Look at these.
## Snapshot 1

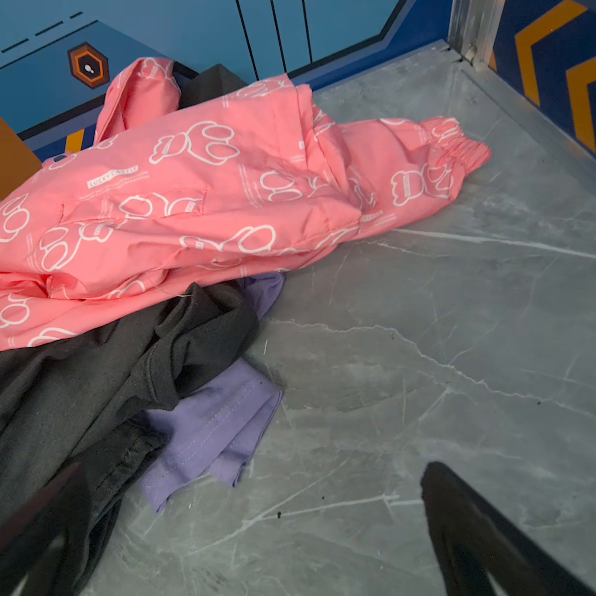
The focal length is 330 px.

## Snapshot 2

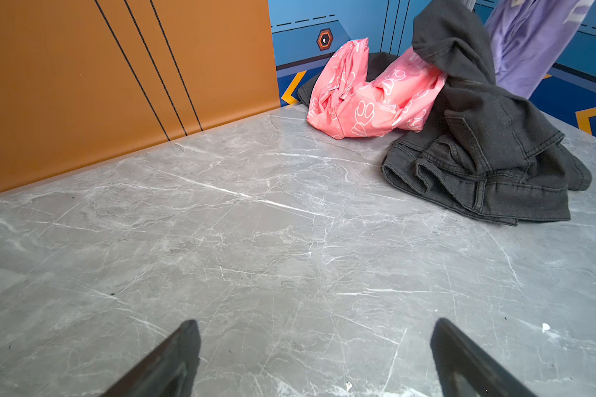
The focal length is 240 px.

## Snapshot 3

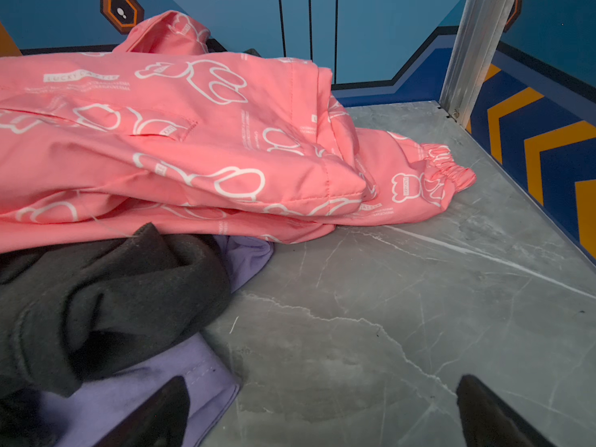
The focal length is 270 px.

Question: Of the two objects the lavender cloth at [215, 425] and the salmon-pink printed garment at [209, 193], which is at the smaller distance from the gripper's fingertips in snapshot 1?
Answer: The lavender cloth

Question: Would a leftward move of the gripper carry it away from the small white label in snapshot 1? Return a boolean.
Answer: False

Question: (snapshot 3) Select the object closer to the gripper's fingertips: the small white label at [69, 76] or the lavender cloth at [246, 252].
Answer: The lavender cloth

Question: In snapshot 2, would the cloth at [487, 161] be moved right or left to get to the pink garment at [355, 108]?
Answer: Left

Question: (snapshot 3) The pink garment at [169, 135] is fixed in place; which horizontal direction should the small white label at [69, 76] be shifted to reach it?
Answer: Right

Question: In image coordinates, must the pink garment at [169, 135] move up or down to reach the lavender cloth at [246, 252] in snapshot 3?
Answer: Down

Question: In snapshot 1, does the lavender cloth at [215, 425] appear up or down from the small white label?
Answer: Down

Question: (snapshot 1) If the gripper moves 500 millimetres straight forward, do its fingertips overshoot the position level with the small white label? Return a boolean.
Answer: True

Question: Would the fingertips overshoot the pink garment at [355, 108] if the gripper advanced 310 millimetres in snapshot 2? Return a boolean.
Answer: False

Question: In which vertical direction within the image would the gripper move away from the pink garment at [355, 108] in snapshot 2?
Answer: Down

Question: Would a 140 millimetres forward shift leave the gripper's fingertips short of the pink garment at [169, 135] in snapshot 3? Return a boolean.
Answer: False

